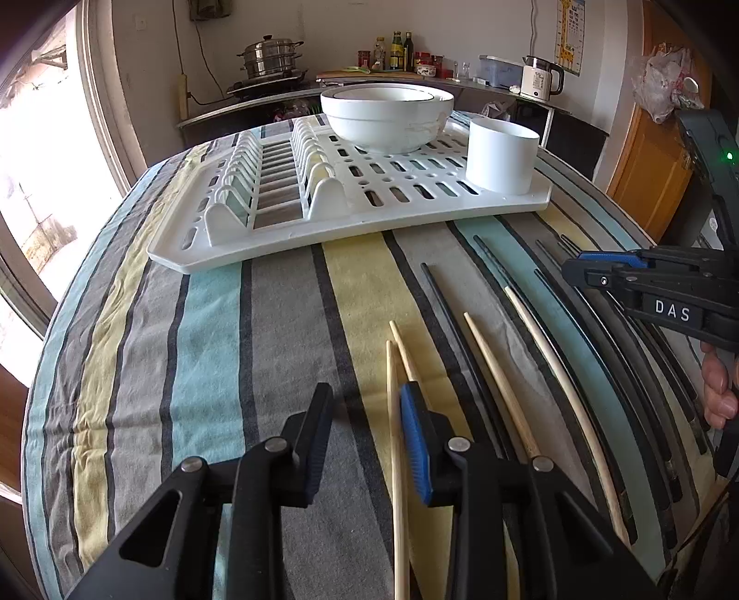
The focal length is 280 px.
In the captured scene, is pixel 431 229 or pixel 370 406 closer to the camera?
pixel 370 406

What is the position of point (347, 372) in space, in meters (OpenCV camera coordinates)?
(-0.009, 0.027, 0.136)

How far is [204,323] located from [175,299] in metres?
0.04

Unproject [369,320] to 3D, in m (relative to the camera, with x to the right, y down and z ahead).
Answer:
(0.002, 0.001, 0.154)

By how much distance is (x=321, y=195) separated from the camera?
0.600 feet

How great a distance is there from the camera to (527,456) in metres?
0.10

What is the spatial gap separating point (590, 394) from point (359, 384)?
131mm

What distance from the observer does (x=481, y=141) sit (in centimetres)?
19.8

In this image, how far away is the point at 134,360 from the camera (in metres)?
0.14

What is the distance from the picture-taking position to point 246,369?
13.7 cm

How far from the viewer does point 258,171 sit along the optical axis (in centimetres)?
27.4

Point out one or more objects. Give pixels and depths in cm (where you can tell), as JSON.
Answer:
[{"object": "striped tablecloth", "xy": [208, 323], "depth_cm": 15.5}, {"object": "white dish rack", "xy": [370, 208], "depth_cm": 20.7}, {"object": "kettle", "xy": [541, 76]}, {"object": "steamer pot", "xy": [270, 58]}, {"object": "white cylindrical cup", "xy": [502, 155], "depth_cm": 19.3}]

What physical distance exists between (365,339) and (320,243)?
87 mm

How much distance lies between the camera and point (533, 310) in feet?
0.50

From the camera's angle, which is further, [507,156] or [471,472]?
[507,156]

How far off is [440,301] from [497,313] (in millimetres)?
35

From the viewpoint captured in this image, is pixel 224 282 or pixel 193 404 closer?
pixel 193 404

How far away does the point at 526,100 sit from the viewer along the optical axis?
2.794ft
